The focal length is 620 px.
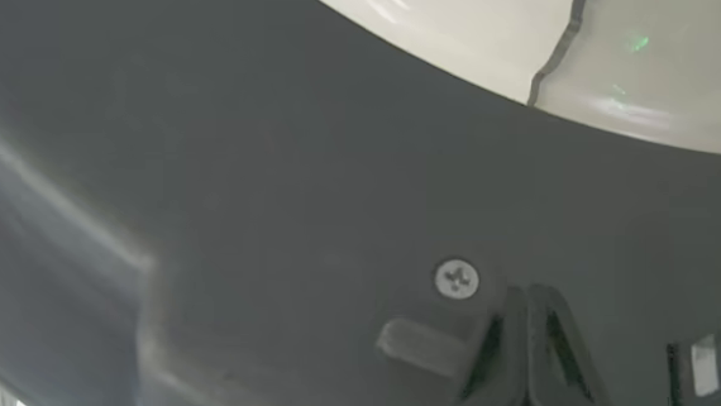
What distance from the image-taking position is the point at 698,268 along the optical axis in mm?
105

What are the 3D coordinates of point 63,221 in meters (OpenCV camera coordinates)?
(-0.047, 0.003, 0.114)

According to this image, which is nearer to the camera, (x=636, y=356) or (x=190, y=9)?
(x=636, y=356)

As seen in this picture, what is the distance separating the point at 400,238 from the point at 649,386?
0.05 meters

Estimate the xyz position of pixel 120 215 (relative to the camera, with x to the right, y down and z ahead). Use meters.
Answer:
(-0.038, 0.002, 0.113)

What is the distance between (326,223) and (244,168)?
1.7 centimetres

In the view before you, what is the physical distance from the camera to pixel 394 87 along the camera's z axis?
0.386 ft

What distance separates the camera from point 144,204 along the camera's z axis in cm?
11.3

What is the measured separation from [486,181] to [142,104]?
62 mm

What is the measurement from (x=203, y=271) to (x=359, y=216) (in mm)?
26

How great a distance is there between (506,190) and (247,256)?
4.5 centimetres

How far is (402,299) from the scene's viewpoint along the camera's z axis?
0.337 ft

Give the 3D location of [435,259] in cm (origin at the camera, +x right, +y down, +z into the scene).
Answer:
(1.2, 1.0, 10.5)

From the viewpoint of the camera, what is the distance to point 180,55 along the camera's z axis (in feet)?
0.41

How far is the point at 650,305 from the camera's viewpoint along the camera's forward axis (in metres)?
0.10

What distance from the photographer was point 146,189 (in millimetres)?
114

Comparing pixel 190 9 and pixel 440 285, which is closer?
pixel 440 285

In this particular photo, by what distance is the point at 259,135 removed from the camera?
115 millimetres

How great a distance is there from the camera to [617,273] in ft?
0.34
